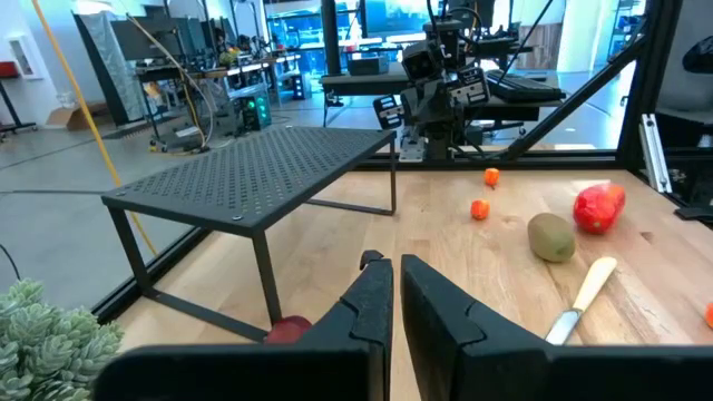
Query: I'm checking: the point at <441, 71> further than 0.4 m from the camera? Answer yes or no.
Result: yes
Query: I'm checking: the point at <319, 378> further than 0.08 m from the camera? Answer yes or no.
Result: no
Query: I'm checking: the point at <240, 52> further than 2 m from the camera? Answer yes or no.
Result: yes
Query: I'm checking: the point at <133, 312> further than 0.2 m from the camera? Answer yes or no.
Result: yes
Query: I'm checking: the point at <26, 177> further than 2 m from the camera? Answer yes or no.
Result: yes
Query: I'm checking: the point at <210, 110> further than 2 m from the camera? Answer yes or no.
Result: yes
